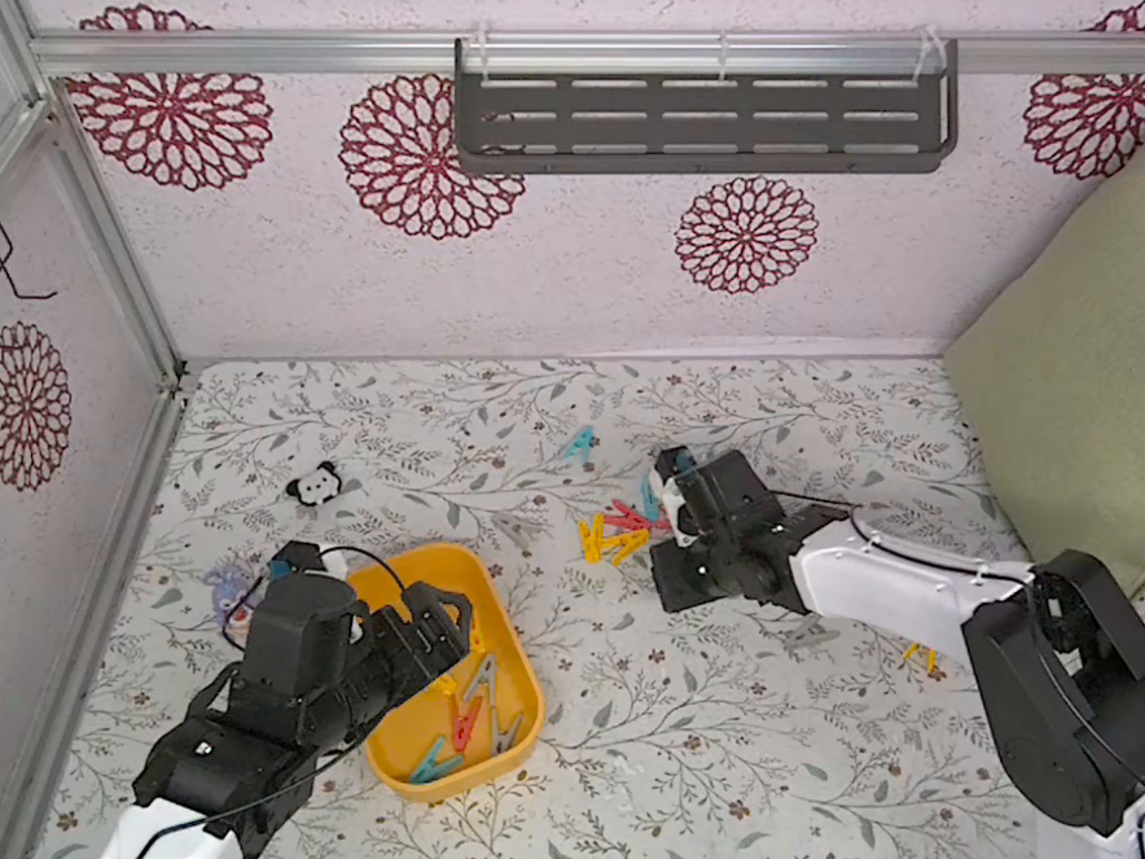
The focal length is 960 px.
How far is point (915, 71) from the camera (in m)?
0.952
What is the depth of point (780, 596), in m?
0.733
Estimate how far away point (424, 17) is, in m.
0.941
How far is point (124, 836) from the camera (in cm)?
51.7
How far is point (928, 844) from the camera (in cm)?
86.1
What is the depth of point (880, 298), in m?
1.221
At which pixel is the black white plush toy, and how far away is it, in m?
(312, 487), 1.090 m
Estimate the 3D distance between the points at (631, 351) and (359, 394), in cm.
35.5
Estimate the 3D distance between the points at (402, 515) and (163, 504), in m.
0.277
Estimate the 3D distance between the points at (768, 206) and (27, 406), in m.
0.829
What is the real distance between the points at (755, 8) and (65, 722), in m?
0.977
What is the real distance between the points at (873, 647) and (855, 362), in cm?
41.4
